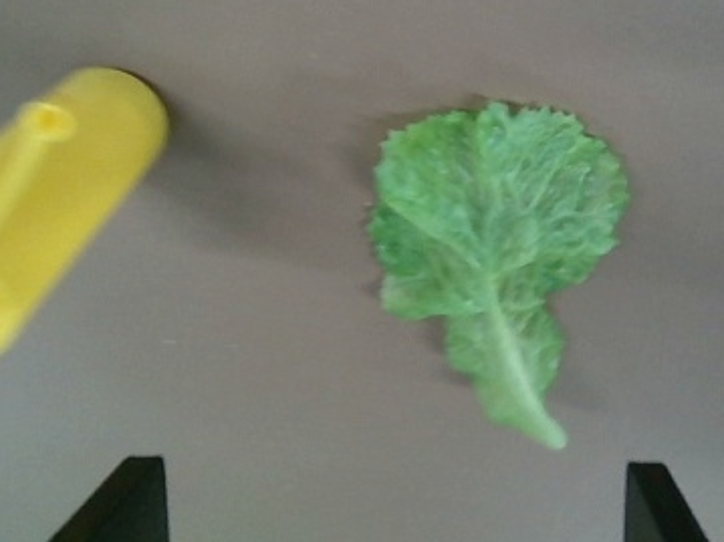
Prompt: When you look at this picture and think about how far things are from the camera, which would you say is nearer, the spot at pixel <267, 345> or the spot at pixel <107, 33>?
Response: spot at pixel <107, 33>

Prompt: What's the depth of the spot at pixel <224, 313> in this frame (meters)? Number only.
Response: 0.406

Prompt: Camera-wise, the spot at pixel <478, 395> or the spot at pixel <21, 212>, which is closer?
Response: spot at pixel <21, 212>

Prompt: Need depth of the spot at pixel <1, 101> from the camera. (Unit: meters) Number only.
Response: 0.352

Prompt: How far does the camera sit from the spot at pixel <474, 250> (meters)? Number only.
Response: 0.337

